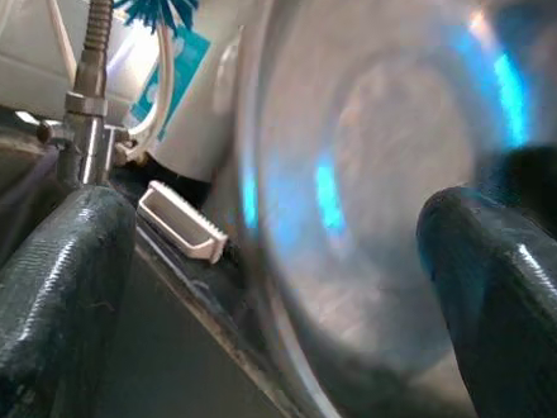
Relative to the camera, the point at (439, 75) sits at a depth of 18.1 cm.
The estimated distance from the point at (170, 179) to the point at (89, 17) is 22.5 cm.
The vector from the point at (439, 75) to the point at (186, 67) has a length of 31.7 cm.
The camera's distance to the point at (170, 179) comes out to 48.3 cm.
